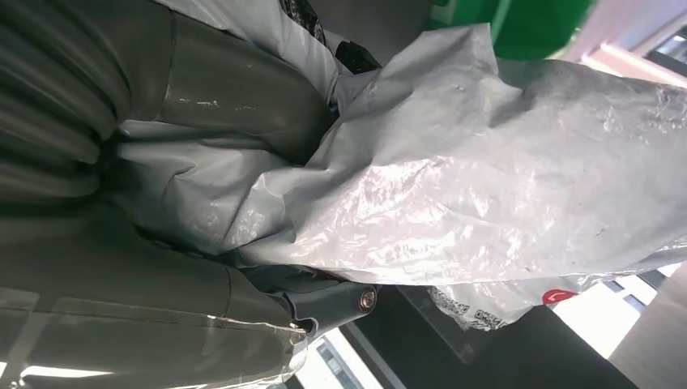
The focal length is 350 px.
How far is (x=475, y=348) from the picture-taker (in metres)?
0.270

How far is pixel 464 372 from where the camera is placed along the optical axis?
261mm

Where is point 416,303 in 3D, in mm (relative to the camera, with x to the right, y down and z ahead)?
(62, 87, 290)

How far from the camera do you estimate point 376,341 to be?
0.899ft

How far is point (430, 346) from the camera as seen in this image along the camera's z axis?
27.1 cm

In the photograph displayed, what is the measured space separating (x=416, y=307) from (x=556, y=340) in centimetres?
11.0

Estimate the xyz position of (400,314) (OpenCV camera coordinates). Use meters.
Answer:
(0.048, 0.095, 0.285)

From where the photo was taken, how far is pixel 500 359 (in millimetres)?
265

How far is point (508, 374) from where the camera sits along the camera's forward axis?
0.259 metres

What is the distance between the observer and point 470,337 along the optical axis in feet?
0.899

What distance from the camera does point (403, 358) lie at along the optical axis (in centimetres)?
26.7

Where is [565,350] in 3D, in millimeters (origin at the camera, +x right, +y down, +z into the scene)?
(172, 117, 267)

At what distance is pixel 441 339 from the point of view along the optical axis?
274 millimetres
